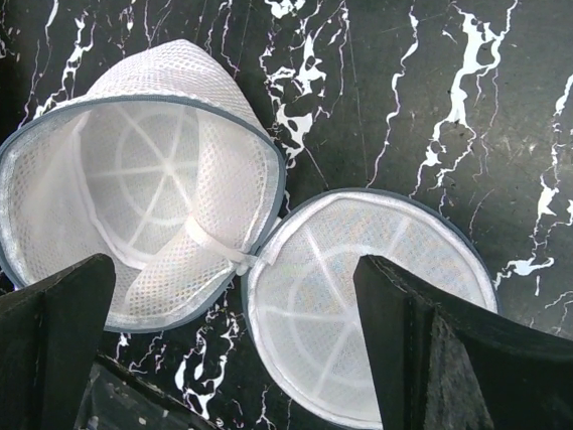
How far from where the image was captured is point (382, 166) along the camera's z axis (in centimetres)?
28.2

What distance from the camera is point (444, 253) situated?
264 mm

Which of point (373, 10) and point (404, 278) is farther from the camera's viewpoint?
point (373, 10)

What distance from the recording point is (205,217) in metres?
0.267

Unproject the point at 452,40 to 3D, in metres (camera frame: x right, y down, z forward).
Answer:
(0.097, -0.103, 0.262)

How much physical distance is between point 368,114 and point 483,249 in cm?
10.7

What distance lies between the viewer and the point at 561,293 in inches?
9.84

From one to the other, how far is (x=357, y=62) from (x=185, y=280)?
0.180 m

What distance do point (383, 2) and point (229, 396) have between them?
0.976 feet

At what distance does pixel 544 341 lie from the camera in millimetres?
77

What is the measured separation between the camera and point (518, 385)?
2.53 inches

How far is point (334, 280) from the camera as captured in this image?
0.282m

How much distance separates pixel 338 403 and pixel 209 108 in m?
0.205

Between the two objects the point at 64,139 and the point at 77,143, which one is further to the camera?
the point at 77,143

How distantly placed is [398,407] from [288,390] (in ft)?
0.683

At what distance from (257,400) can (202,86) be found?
228mm

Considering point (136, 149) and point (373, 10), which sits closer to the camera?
point (373, 10)

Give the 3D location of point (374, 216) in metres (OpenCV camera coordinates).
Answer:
(0.054, 0.001, 0.277)

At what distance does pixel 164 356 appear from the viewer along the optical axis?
35.5 centimetres

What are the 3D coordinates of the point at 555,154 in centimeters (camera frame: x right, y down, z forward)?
(14.7, -3.3, 24.7)

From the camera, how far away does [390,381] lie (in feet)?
0.386

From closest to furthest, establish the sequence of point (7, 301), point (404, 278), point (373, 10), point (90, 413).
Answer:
point (7, 301)
point (404, 278)
point (373, 10)
point (90, 413)

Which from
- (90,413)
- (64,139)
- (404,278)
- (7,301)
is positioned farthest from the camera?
(90,413)
